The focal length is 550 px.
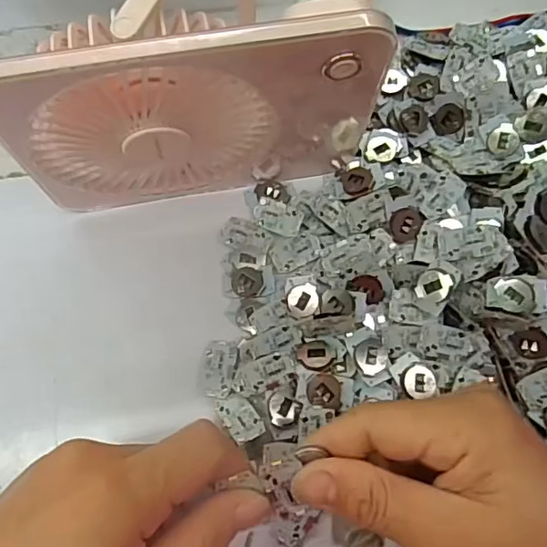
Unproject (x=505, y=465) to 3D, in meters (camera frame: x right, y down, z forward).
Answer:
(0.082, 0.067, 0.198)

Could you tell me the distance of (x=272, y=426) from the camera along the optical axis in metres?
0.293

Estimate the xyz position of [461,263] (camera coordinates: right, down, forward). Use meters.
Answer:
(0.103, -0.006, 0.301)

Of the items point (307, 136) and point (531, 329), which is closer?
point (531, 329)

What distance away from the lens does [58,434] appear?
0.297m

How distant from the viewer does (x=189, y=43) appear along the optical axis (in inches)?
8.32

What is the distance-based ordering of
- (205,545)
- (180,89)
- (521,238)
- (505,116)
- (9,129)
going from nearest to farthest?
(205,545)
(9,129)
(180,89)
(521,238)
(505,116)

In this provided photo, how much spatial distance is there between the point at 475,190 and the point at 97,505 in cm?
26.2

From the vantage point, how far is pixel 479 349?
11.90 inches

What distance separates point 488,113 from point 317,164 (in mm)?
108

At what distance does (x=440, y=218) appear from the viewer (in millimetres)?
317

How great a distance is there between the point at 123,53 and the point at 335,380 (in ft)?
0.616

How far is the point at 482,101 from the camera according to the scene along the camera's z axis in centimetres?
33.1

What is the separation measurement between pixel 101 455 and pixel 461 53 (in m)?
0.312

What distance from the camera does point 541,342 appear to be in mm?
295

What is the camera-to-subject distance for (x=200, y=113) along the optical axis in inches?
10.92

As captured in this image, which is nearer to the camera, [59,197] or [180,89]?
[180,89]

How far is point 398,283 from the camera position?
0.314m

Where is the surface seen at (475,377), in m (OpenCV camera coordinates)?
(0.109, 0.056, 0.300)

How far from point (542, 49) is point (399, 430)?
0.913 ft

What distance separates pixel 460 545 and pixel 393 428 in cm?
4.4

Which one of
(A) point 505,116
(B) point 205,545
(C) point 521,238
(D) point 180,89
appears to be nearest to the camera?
(B) point 205,545

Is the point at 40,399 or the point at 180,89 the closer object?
the point at 180,89
